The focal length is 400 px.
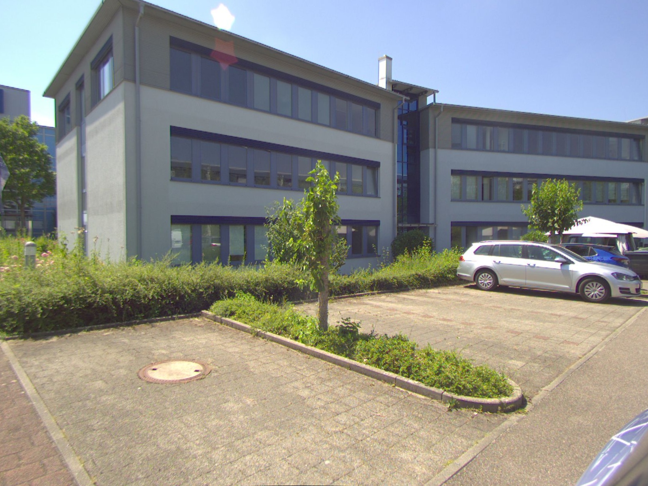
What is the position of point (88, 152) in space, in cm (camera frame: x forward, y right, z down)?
(1710, -1033, -384)

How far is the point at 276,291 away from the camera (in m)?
8.50

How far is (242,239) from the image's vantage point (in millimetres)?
17049

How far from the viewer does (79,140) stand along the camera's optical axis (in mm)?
19029

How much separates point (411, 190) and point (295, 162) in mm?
10420

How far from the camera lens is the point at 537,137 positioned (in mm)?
28404

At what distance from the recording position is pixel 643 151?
3177cm

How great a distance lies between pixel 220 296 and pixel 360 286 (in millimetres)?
4208

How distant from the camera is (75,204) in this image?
19239 millimetres

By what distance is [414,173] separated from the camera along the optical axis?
87.4 ft

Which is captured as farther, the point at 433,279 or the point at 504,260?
the point at 433,279

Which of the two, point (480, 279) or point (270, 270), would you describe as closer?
point (270, 270)

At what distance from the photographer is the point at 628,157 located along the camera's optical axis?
1216 inches

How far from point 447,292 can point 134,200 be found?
10.6 meters

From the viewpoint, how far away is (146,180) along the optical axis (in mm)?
13933

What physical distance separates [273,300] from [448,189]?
65.7 ft

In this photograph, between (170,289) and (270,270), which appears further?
(270,270)

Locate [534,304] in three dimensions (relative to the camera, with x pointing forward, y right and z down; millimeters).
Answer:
(9538, 4835, 1361)

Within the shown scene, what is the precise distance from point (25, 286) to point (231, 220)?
11.0 meters

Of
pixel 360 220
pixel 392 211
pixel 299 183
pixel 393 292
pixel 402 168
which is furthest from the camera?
pixel 402 168

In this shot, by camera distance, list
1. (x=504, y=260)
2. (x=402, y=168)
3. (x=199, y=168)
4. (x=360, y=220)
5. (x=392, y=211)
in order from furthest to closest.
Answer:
(x=402, y=168) → (x=392, y=211) → (x=360, y=220) → (x=199, y=168) → (x=504, y=260)

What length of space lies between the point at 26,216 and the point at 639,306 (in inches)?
1891

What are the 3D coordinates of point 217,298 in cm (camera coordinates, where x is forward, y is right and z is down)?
(737, -198, 100)
